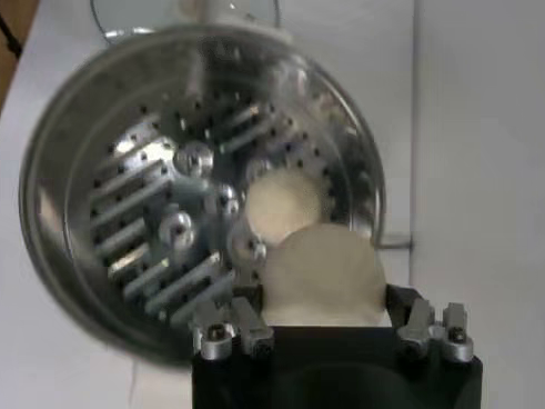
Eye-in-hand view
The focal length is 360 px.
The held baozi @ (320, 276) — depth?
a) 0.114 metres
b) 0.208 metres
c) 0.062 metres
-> b
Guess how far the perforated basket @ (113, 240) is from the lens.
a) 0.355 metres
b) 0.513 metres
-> a
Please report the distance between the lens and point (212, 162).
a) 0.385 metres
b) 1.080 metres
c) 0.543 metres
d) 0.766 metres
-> a
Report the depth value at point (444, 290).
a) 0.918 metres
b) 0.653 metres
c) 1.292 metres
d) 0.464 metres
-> d
